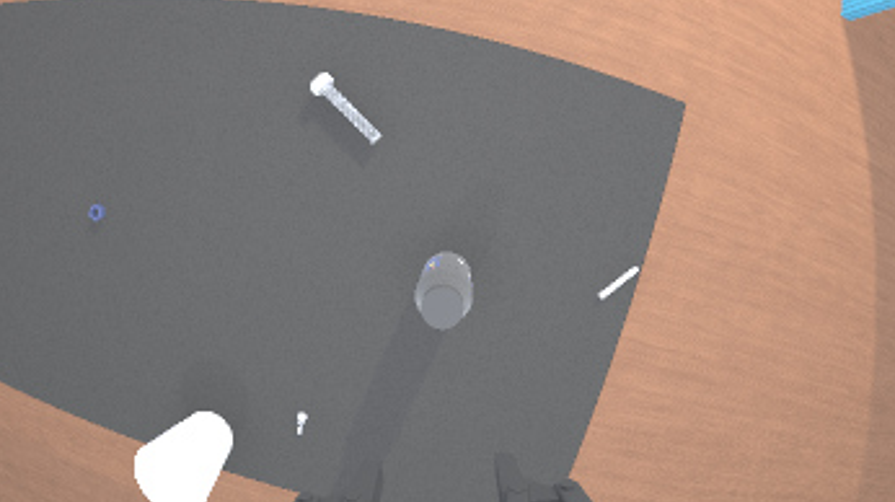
Robot, is the cup under 1000 millimetres from your finger tips?

Yes

The gripper should point straight at the bottle. How far must it move in each in-plane direction (millimetres)?

0 millimetres right, 14 millimetres up

With respect to the gripper, is the bolt at (342,104) located on the left or on the right?

Left

